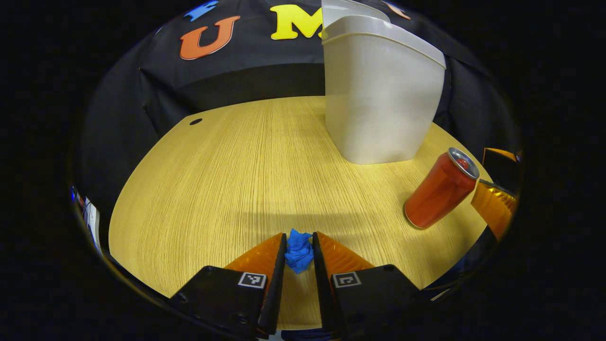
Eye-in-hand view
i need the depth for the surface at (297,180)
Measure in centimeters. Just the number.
23.9
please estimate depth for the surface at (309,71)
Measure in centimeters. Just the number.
47.7
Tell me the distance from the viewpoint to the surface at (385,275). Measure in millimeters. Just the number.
57
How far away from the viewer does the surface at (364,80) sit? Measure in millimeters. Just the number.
146
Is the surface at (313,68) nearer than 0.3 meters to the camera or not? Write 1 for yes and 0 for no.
0
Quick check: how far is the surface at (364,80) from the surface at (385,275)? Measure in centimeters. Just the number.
22.2
